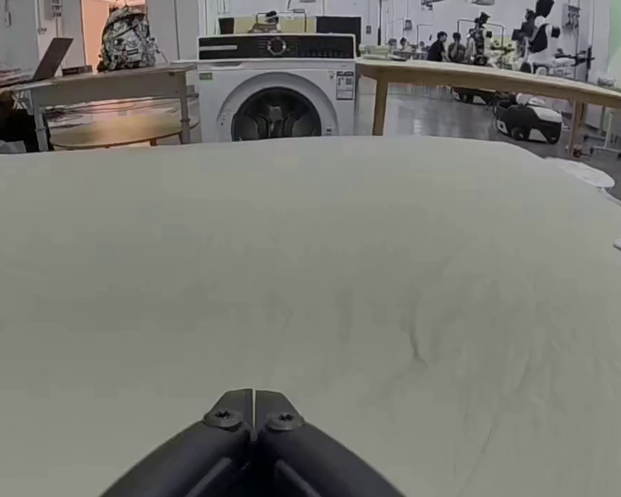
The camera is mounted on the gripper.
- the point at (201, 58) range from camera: 131.9cm.
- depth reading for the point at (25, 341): 30.6cm.
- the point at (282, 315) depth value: 38.1cm.
